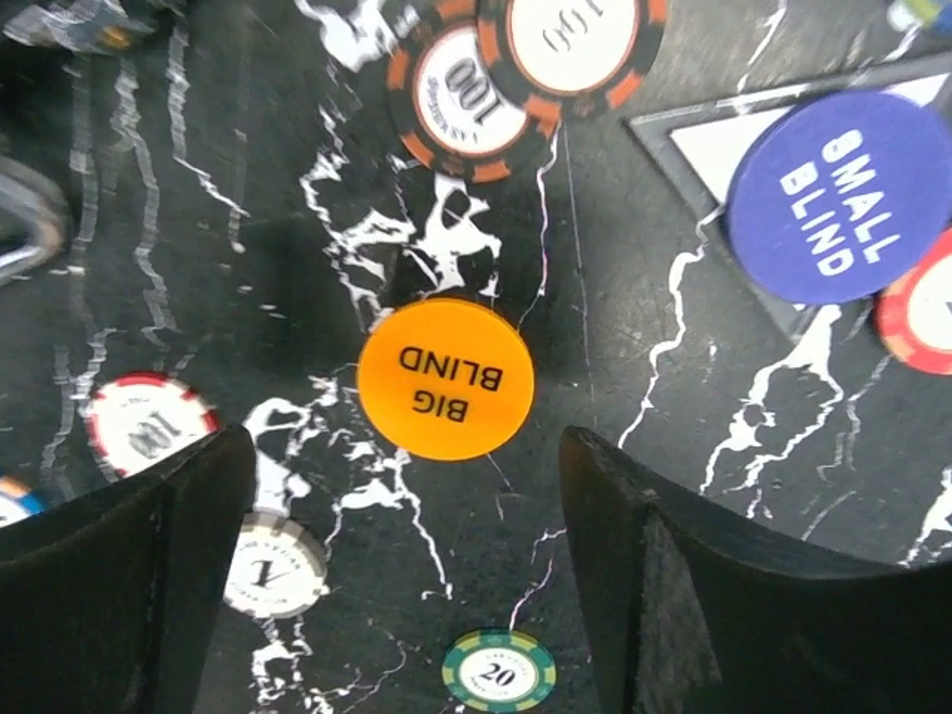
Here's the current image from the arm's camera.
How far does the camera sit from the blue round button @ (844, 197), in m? about 0.141 meters
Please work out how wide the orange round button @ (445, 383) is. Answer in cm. about 4.7 centimeters
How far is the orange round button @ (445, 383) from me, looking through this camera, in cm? about 17.3 centimeters
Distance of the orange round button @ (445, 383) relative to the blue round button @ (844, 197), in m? about 0.102 meters
